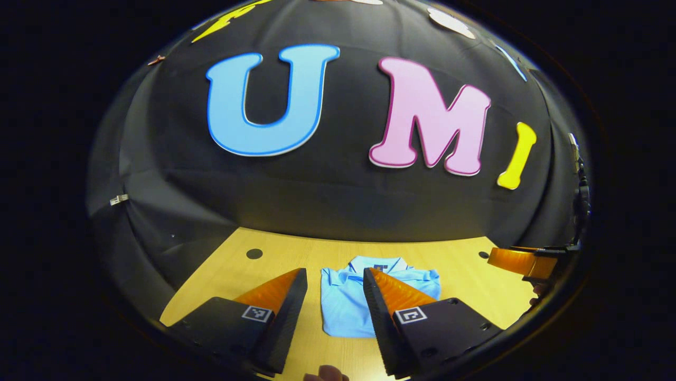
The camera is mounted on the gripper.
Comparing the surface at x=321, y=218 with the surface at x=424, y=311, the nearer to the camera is the surface at x=424, y=311.
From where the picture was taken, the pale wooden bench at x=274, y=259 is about 44.3 cm away.
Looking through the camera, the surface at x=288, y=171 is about 39.0 cm away.
